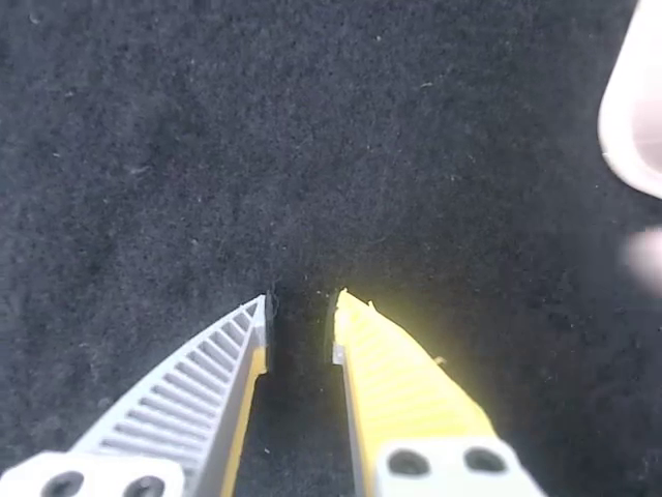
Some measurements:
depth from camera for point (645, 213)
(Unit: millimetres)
132 millimetres
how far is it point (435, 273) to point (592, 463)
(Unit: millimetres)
72 millimetres
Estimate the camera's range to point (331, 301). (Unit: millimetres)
125 millimetres
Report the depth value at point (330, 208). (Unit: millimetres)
124 millimetres
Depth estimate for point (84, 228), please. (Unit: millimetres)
118 millimetres
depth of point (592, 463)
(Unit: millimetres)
134 millimetres
